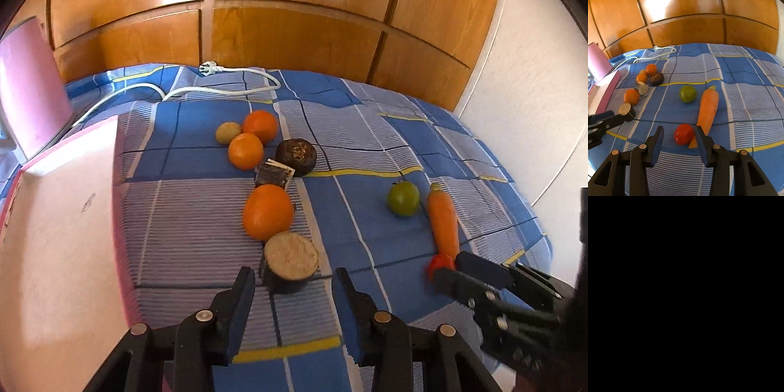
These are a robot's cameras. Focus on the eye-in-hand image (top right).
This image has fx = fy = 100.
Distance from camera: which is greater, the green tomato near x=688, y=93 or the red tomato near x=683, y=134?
The green tomato
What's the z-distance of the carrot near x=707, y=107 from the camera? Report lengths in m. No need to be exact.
0.14 m
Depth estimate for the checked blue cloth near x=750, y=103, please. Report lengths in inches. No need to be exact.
6 in
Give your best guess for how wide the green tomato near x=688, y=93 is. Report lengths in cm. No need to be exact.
3 cm
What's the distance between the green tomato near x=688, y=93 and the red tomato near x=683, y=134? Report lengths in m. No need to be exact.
0.07 m
